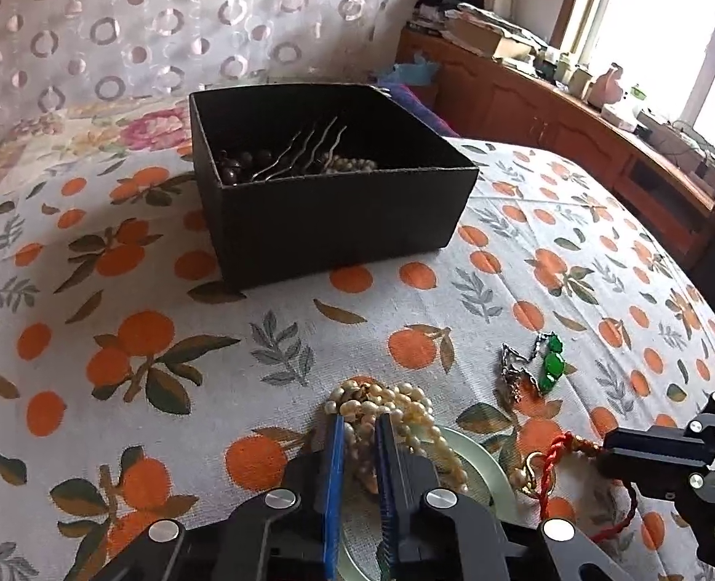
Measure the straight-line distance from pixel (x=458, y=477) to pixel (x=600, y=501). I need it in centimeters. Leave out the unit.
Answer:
7.7
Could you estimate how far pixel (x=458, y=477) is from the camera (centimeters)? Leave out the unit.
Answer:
12.5
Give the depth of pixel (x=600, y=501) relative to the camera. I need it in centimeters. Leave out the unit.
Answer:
12.5
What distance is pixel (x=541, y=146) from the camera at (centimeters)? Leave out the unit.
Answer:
132.2
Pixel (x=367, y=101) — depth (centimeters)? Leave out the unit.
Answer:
24.6
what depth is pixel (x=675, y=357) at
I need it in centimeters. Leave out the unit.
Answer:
20.3
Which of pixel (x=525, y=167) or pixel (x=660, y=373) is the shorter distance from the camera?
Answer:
pixel (x=660, y=373)
